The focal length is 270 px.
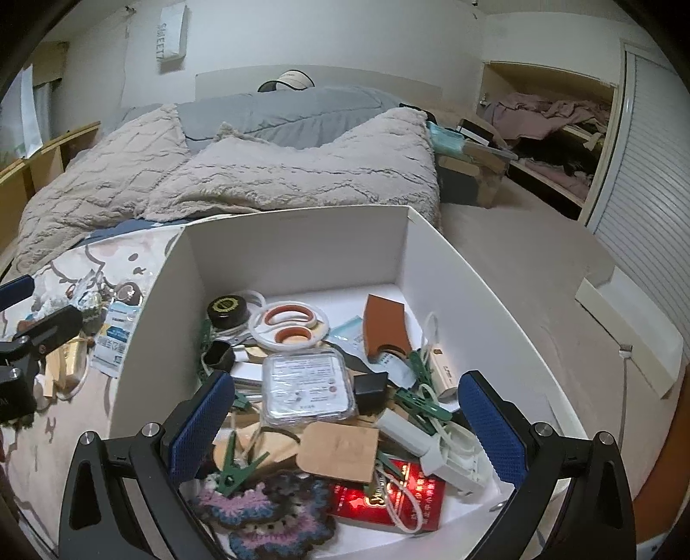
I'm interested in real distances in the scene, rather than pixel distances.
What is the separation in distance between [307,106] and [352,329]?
2.573 ft

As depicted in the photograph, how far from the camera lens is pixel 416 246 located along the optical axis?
0.293 metres

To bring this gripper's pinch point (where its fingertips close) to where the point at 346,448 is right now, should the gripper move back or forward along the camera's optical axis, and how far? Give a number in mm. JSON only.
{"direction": "forward", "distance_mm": 36}

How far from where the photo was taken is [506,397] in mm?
168

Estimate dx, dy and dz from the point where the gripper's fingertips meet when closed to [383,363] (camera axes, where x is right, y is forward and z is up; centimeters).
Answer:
(3.2, 10.8, -2.4)

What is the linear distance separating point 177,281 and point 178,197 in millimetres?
363

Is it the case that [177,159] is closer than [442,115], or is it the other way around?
[177,159]

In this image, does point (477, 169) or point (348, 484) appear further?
point (477, 169)

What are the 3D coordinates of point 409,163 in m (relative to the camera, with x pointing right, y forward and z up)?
(0.111, 0.426, 0.241)

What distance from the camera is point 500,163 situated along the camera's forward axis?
59.6cm

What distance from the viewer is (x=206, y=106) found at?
627mm

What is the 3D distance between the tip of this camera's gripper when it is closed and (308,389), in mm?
95

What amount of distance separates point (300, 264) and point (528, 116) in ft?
3.876

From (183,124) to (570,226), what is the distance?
136.0cm

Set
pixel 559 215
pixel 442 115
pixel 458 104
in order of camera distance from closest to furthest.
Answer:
pixel 559 215
pixel 442 115
pixel 458 104

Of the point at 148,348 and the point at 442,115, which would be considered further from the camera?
the point at 442,115

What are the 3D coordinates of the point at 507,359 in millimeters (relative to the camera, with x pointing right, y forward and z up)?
(119, 168, -46)

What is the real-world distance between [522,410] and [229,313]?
292 mm

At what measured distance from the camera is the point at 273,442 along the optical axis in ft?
0.579

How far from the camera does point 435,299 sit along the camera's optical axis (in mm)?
268

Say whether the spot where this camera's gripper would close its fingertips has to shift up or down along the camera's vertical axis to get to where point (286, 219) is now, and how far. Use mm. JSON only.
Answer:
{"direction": "up", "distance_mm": 120}

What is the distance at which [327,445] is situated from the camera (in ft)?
0.550

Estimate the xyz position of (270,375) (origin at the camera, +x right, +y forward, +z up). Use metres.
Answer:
(-0.066, 0.216, -0.067)

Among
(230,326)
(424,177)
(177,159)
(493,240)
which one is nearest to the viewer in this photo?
(230,326)

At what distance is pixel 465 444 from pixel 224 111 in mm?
996

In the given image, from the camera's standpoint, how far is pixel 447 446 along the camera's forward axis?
167 mm

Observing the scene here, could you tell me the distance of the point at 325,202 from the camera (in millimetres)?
406
